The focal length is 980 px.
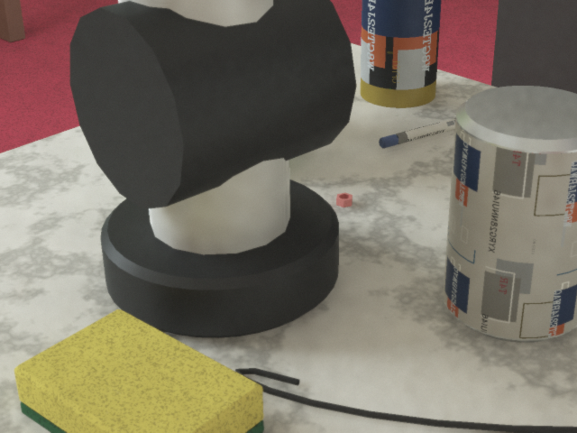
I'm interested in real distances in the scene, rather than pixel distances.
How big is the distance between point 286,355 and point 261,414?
0.191 feet

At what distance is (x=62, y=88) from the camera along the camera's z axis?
2.53 meters

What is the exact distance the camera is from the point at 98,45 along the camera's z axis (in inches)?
18.06

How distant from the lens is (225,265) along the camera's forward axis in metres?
0.49

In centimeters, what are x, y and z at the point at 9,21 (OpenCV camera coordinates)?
(-79.3, -55.5, 282.5)

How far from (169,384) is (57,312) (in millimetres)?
120

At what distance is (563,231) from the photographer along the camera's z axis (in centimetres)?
45.1

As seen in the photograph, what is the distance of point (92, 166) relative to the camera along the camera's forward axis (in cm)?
66.9

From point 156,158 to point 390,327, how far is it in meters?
0.15

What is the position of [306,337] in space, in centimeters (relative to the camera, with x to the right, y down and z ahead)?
(0.9, 6.1, 49.2)

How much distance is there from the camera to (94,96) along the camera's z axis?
1.572 feet

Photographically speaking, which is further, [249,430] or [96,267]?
[96,267]

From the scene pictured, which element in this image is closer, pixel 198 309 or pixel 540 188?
pixel 540 188

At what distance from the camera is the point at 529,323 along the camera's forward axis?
474 mm

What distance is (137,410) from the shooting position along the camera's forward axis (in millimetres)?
406

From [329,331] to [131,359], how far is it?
0.11 metres
